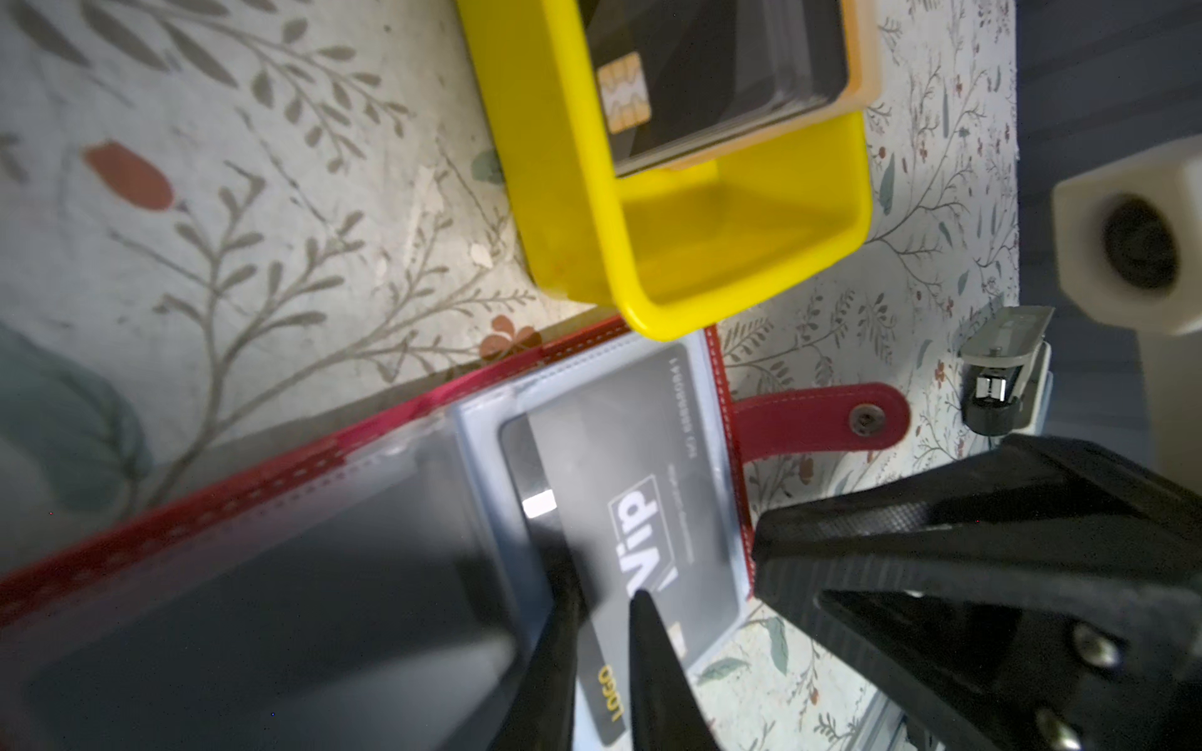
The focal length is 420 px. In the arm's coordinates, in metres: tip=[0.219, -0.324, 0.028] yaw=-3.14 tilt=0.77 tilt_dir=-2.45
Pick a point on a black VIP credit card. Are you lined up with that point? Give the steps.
Black VIP credit card: pixel (607, 460)
Going straight down, the gripper lands at: (583, 609)
Offset right in the picture ≈ 0.006 m
Offset up in the picture ≈ 0.032 m
Picture right, in the arm's axes = (cos(yaw), sin(yaw)) = (cos(-3.14), sin(-3.14)) = (-1.000, -0.002)
Picture up, in the arm's axes = (-sin(yaw), cos(yaw)) = (0.002, -1.000)
Move = offset right × picture right + offset up × picture up = 0.006 × (-1.000, -0.002) + 0.032 × (0.002, -1.000) = (-0.006, -0.032) m
Goal = tip + move = (0.219, -0.324) + (-0.006, -0.032) = (0.213, -0.356) m
Distance to move = √((-0.006)² + (-0.032)²) = 0.033 m
Lined up (within 0.02 m)? 0.033 ≥ 0.02, so no
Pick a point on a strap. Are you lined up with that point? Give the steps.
Strap: pixel (791, 420)
Going straight down, the gripper lands at: (583, 609)
Offset right in the picture ≈ 0.079 m
Offset up in the picture ≈ 0.037 m
Picture right, in the arm's axes = (cos(yaw), sin(yaw)) = (cos(-3.14), sin(-3.14)) = (-1.000, -0.002)
Picture up, in the arm's axes = (-sin(yaw), cos(yaw)) = (0.002, -1.000)
Move = offset right × picture right + offset up × picture up = 0.079 × (-1.000, -0.002) + 0.037 × (0.002, -1.000) = (-0.079, -0.037) m
Goal = tip + move = (0.219, -0.324) + (-0.079, -0.037) = (0.140, -0.361) m
Distance to move = √((-0.079)² + (-0.037)²) = 0.087 m
Lined up (within 0.02 m)? 0.087 ≥ 0.02, so no
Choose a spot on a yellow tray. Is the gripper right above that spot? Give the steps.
Yellow tray: pixel (715, 209)
Going straight down, the gripper lands at: (583, 609)
Offset right in the picture ≈ 0.054 m
Offset up in the picture ≈ 0.100 m
Picture right, in the arm's axes = (cos(yaw), sin(yaw)) = (cos(-3.14), sin(-3.14)) = (-1.000, -0.002)
Picture up, in the arm's axes = (-sin(yaw), cos(yaw)) = (0.002, -1.000)
Move = offset right × picture right + offset up × picture up = 0.054 × (-1.000, -0.002) + 0.100 × (0.002, -1.000) = (-0.054, -0.100) m
Goal = tip + move = (0.219, -0.324) + (-0.054, -0.100) = (0.165, -0.424) m
Distance to move = √((-0.054)² + (-0.100)²) = 0.114 m
Lined up (within 0.02 m)? 0.114 ≥ 0.02, so no
